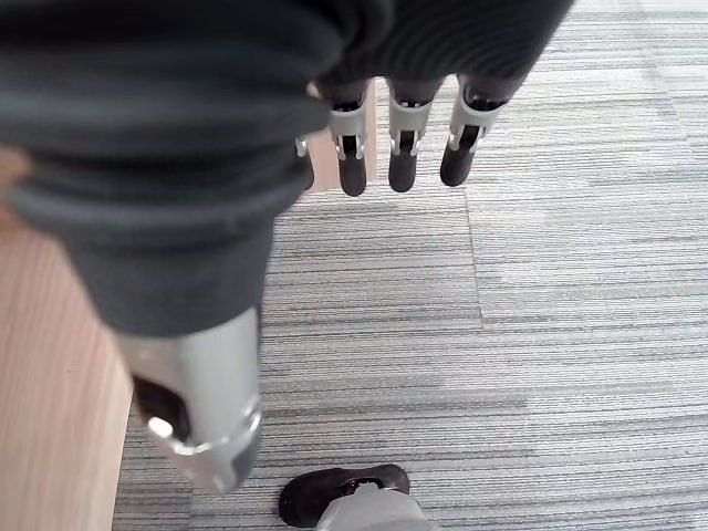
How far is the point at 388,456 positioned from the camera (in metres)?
0.465

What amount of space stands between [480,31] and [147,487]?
1.886 feet

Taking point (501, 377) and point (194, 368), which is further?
point (501, 377)

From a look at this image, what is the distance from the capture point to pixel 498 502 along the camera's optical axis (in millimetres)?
453

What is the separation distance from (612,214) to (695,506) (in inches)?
16.77

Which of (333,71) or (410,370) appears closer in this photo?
(333,71)

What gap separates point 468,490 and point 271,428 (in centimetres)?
27.0

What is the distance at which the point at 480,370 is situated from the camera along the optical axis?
1.626 ft

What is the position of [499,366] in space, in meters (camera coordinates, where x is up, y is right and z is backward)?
(-0.119, 0.229, -0.497)

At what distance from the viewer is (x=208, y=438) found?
0.080 m

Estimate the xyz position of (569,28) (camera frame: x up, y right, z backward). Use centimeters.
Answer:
(50.5, 45.9, -68.9)

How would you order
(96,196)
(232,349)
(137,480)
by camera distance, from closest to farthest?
1. (96,196)
2. (232,349)
3. (137,480)

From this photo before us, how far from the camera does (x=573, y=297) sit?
0.527m

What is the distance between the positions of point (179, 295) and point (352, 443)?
46.2 cm

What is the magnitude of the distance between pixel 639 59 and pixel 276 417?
919 mm

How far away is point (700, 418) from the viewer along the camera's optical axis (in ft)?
1.574

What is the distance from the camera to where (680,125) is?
2.010 ft

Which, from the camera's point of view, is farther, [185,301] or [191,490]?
[191,490]

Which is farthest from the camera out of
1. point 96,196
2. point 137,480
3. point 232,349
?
point 137,480

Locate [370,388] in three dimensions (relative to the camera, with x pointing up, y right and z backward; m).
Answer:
(-0.148, 0.045, -0.488)

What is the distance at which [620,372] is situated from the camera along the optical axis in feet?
1.630

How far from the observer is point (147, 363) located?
69 millimetres

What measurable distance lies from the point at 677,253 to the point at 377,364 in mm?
504
